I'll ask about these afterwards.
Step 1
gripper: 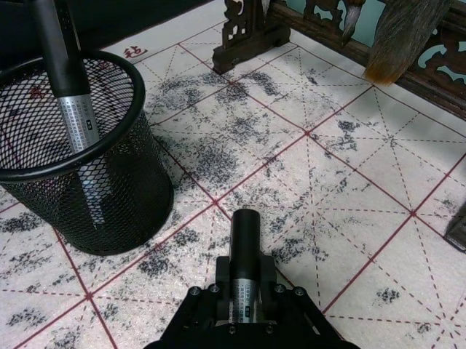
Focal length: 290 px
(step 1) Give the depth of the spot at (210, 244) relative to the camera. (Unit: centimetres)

19.6

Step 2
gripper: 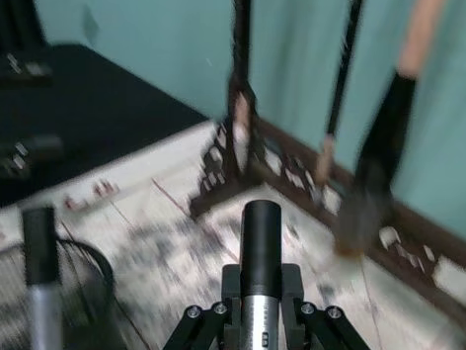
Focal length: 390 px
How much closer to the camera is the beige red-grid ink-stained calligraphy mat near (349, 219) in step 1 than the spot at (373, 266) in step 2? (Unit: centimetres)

14.0

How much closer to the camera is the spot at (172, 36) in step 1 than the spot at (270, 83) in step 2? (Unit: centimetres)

9.0

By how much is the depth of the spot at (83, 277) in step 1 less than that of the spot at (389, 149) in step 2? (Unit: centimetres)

2.9

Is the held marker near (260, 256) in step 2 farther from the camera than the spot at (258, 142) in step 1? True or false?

false

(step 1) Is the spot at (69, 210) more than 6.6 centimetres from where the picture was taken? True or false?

true

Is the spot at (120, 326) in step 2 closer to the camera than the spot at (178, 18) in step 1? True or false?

true

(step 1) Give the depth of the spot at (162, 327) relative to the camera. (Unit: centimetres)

16.8

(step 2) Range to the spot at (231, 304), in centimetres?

15.1

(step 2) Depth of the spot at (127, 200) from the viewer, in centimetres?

40.6

